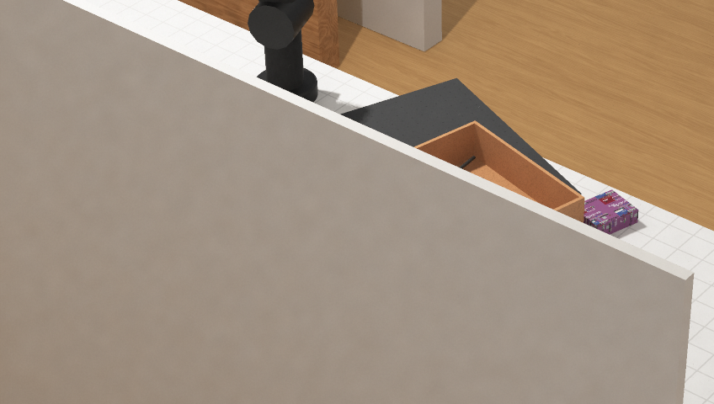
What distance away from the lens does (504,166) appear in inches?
139.88

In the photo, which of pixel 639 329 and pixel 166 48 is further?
pixel 166 48

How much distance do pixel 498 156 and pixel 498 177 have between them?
0.037 m

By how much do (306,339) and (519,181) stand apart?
60.1 centimetres

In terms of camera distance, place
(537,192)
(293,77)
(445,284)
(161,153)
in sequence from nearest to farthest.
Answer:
(445,284) < (161,153) < (537,192) < (293,77)

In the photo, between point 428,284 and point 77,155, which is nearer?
point 428,284

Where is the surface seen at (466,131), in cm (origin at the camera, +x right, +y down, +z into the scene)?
(19.5, -12.6, 358.2)

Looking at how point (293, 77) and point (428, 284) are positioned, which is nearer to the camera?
point (428, 284)

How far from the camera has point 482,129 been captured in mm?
3571

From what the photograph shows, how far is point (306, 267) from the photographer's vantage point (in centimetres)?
303.5

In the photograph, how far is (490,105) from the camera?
5262 millimetres

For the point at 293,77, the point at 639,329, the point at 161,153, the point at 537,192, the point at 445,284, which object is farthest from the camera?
the point at 293,77

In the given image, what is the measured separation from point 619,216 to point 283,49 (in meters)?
0.724

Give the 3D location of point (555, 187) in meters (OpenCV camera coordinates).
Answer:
(0.341, -0.025, 3.442)

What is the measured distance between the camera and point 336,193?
2.900 meters

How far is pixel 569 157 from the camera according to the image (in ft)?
16.585

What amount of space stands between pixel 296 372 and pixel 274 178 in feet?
1.215

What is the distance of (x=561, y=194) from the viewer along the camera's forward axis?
11.272 feet

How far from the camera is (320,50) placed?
5347mm

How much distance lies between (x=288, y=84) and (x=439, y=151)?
0.363 metres

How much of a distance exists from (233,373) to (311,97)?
2.232 feet

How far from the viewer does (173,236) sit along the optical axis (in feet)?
10.625

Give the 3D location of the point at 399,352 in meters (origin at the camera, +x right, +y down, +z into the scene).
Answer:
(0.063, 0.224, 2.979)
